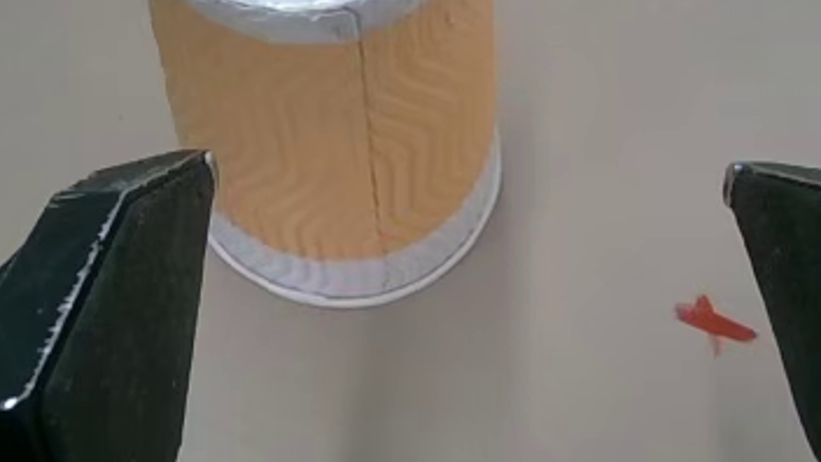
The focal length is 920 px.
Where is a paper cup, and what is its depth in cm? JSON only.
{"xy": [327, 61], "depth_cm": 14.1}
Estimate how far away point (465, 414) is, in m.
0.18
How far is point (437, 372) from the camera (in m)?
0.18
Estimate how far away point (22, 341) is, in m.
0.06
